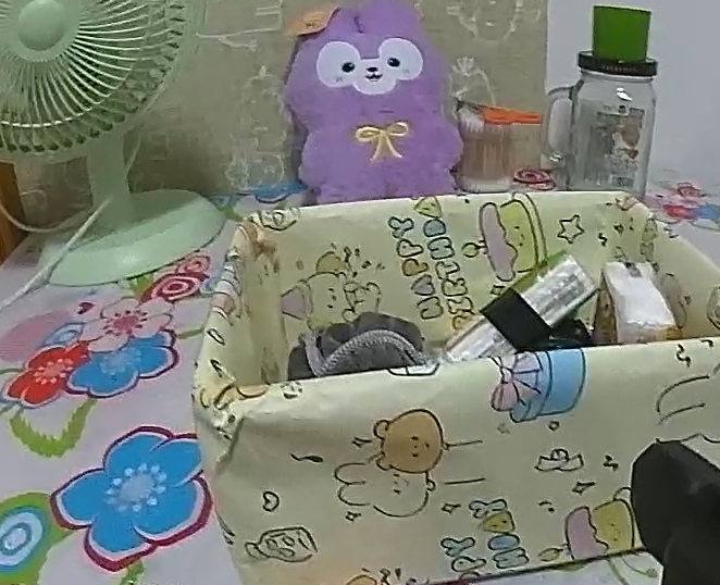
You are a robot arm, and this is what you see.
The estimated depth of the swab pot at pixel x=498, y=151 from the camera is 612 mm.
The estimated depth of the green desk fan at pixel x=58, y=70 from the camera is 408 mm.
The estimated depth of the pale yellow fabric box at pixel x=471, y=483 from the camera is 199 mm.
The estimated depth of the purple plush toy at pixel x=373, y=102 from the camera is 548 mm.
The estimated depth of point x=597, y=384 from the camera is 187 mm.
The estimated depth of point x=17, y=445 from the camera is 333 mm.
